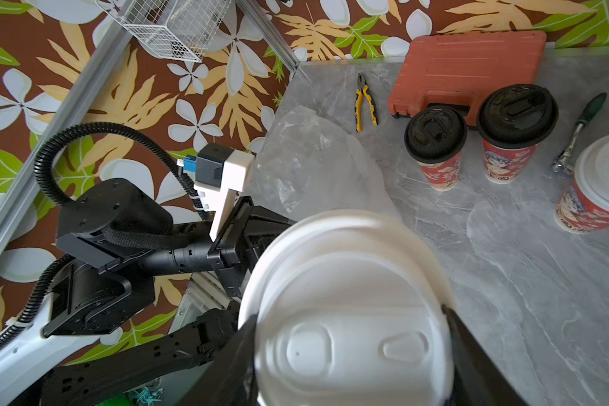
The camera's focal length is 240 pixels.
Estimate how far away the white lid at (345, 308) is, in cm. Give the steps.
Physical span ≈ 7.3 cm
Edges: (240, 308), (440, 308)
Apparent span = 440 − 240 = 200 px
Distance from the camera = focal length × physical span ÷ apparent span = 240 × 7.3 ÷ 200 = 8.8 cm
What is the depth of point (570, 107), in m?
0.443
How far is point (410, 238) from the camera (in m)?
0.094
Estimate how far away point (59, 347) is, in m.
0.252
